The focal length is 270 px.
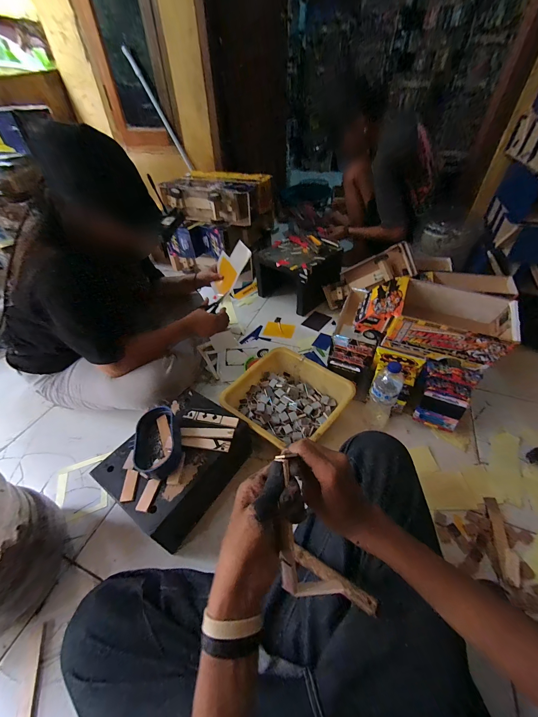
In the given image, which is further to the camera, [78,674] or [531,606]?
[531,606]

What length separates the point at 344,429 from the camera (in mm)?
744

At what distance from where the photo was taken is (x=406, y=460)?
463 millimetres

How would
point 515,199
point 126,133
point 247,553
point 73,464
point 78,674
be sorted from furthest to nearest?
point 126,133 > point 515,199 > point 73,464 > point 78,674 > point 247,553

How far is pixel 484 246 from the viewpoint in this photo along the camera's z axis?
1020mm

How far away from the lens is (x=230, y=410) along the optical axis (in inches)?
26.13

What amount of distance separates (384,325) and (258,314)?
1.934ft

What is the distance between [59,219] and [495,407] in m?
1.199

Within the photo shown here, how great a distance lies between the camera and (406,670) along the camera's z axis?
331mm

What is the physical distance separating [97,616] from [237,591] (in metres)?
0.305

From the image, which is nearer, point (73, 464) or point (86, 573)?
point (86, 573)

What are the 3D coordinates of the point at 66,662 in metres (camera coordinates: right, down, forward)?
(-0.280, 0.419, 0.376)

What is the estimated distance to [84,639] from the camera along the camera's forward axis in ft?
1.253

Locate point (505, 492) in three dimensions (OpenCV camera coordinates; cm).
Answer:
(55.4, 31.4, 63.9)

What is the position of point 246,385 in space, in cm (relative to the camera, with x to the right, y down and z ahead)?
(-6.4, 7.8, 77.5)

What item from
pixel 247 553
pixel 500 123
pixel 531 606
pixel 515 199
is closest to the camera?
pixel 247 553

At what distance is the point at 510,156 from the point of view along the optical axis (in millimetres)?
994

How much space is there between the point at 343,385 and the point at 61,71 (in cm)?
199.5

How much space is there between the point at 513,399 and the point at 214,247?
1227mm

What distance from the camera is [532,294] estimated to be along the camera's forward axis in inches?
41.71

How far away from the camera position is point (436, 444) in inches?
28.44

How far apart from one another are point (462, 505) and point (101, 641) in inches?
27.88

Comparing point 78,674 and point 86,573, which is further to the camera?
point 86,573
